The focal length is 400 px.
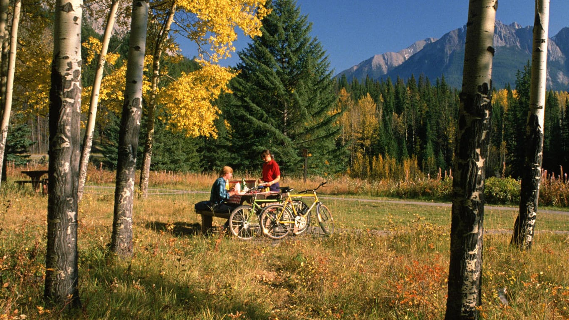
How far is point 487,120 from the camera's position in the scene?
10.0 feet

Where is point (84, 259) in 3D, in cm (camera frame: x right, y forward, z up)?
(-257, 524, -129)

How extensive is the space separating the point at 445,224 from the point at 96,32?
15.7m

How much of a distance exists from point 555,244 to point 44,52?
14.1 metres

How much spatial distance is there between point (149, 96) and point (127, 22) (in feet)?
9.44

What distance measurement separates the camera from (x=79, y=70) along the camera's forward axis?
3.58 meters

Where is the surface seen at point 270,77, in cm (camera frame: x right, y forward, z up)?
(-92, 2698, 553)

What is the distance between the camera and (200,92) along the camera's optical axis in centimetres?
1193

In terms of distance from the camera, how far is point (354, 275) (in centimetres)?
533

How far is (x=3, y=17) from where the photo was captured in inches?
342

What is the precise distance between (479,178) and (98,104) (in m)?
14.7

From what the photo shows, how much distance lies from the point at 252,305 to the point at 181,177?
20.5 meters

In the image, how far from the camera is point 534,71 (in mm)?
6588

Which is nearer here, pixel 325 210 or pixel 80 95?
pixel 80 95

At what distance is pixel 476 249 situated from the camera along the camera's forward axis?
3099 millimetres

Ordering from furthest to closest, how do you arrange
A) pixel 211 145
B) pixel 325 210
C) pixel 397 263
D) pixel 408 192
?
pixel 211 145
pixel 408 192
pixel 325 210
pixel 397 263

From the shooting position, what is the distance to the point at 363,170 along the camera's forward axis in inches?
2997

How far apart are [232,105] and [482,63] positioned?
85.0 feet

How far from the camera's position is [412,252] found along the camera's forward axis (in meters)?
6.51

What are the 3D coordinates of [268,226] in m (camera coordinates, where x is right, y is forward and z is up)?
(-0.30, 7.97, -1.34)

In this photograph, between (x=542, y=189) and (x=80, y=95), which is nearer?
(x=80, y=95)

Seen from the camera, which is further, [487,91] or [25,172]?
[25,172]

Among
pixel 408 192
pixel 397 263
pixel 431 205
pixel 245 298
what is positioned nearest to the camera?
pixel 245 298
